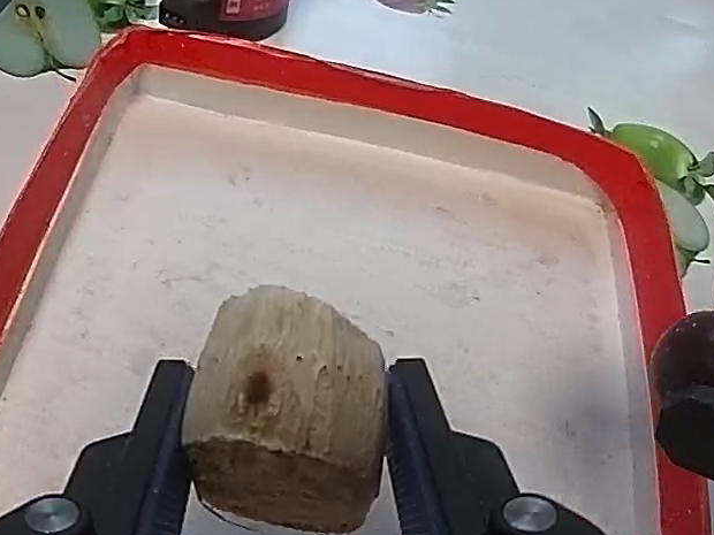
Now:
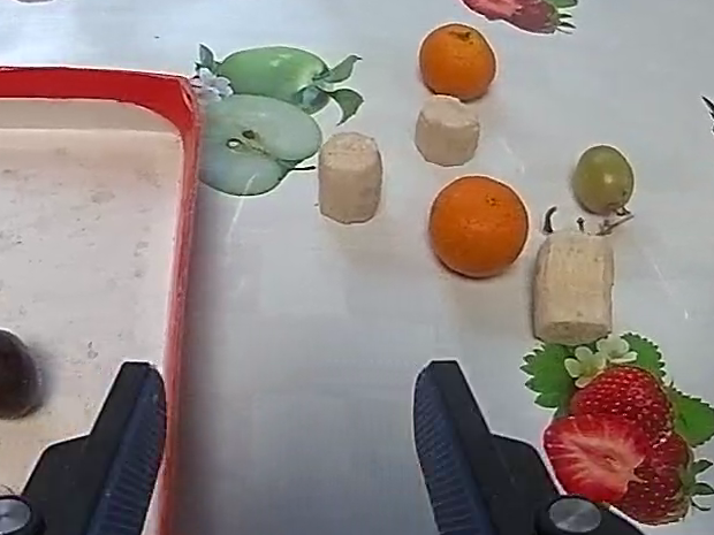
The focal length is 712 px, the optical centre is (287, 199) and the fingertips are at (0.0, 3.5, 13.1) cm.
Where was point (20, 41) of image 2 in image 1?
[389, 51]
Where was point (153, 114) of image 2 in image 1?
[590, 180]
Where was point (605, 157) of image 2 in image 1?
out of view
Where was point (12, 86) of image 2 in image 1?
[444, 111]
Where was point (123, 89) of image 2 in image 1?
[571, 147]
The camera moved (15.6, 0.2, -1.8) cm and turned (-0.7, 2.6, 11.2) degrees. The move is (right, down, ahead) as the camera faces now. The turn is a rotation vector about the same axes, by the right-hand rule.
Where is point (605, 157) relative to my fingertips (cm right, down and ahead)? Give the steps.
In image 1: out of view, so can't triangulate
Depth ≈ 27.0 cm
Right of the camera ≈ 13.0 cm
Down from the camera ≈ -1.7 cm
Offset = (right, down, depth) - fingertips = (13.0, -1.7, 27.0) - (0.0, 3.5, 13.1) = (13.0, -5.2, 13.9) cm
Would closing now pinch that exact spot? no
